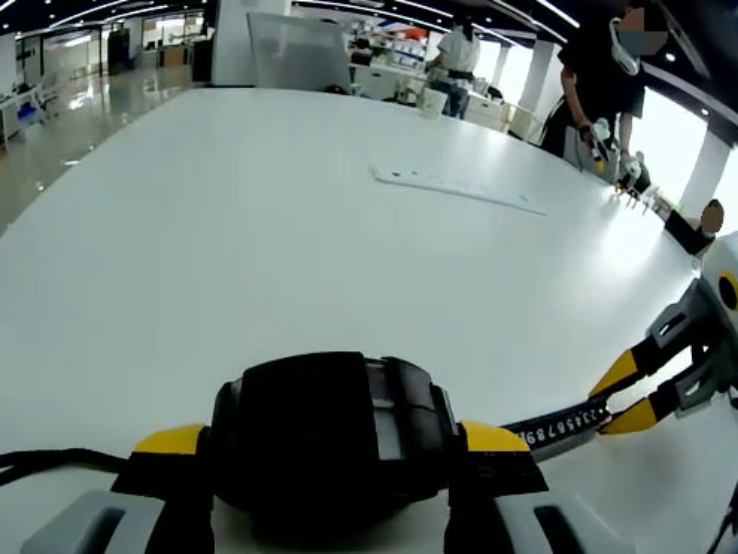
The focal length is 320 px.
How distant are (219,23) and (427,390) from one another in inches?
199.21

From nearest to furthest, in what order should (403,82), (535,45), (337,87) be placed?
(337,87) → (403,82) → (535,45)

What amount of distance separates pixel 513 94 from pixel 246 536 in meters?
6.907

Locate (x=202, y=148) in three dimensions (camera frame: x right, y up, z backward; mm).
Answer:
(-251, 201, -403)

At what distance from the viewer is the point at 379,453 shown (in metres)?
0.068

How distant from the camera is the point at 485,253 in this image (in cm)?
32.9

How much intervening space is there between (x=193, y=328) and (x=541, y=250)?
40.3 cm

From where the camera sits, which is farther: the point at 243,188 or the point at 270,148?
the point at 270,148

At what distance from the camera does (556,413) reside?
7.12 inches

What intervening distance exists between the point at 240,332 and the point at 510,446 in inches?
6.72

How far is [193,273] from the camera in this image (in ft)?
0.721

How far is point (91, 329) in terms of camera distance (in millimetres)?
158

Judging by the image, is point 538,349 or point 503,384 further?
point 538,349

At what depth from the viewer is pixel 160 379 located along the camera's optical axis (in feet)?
0.499

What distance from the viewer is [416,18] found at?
4472 millimetres

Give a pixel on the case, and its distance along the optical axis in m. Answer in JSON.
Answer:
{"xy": [330, 434], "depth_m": 0.070}

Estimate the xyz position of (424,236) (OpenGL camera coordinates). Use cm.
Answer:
(5.8, 4.3, -32.6)

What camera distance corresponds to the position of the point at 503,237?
1.215 ft
